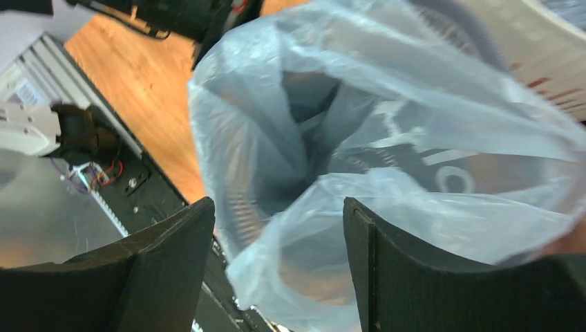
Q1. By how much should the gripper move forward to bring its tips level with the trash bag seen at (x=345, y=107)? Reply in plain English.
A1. The along-axis distance from the fingertips to the trash bag seen at (x=345, y=107) works out to 172 millimeters.

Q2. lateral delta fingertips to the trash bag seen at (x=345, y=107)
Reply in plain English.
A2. The arm's lateral step to align the jaws with the trash bag seen at (x=345, y=107) is 64 millimeters to the right.

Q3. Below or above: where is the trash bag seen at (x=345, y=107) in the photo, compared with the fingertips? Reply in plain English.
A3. The trash bag seen at (x=345, y=107) appears above the fingertips in the photo.

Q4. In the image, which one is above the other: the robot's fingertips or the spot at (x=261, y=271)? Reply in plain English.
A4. The robot's fingertips appear above the spot at (x=261, y=271) in the image.

